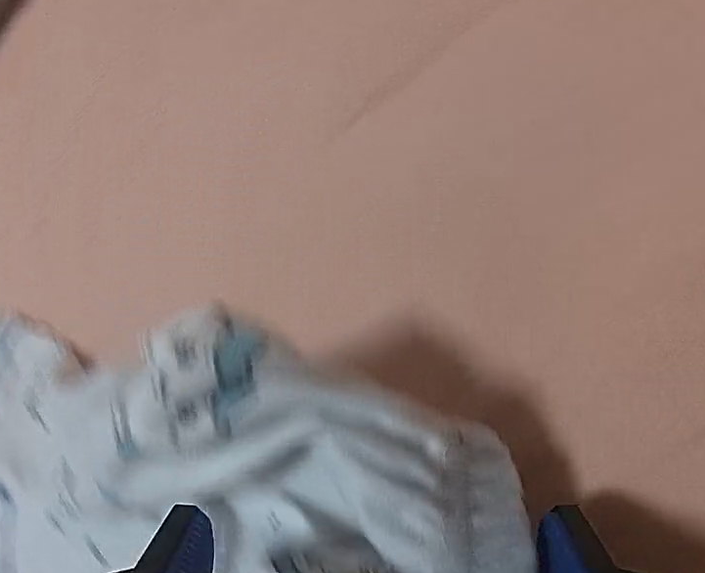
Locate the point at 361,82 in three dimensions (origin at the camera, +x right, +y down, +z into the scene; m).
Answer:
(0.003, -0.070, 0.198)

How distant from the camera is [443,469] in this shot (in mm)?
116

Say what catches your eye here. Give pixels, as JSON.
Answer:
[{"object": "shorts", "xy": [303, 557]}]

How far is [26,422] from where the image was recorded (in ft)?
0.831

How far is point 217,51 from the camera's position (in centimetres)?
25.5

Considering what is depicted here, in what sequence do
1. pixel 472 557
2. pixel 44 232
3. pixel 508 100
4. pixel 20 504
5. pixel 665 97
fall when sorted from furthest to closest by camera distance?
pixel 44 232 → pixel 20 504 → pixel 508 100 → pixel 665 97 → pixel 472 557

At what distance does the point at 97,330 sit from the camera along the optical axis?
0.258 m

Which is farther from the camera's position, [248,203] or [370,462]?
[248,203]

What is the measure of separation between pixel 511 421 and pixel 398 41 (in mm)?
131

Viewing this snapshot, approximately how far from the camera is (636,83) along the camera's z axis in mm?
142

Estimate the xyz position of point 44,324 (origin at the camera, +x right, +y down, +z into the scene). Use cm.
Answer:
(-16.5, 1.6, 29.3)

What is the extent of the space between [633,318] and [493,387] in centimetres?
3.9

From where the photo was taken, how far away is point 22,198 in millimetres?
353

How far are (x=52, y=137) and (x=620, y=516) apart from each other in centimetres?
37.1

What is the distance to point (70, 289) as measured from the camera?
0.282 metres

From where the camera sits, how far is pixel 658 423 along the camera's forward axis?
0.394 ft

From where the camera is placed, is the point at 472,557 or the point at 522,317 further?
the point at 522,317

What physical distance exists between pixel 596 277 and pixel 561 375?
0.026 meters
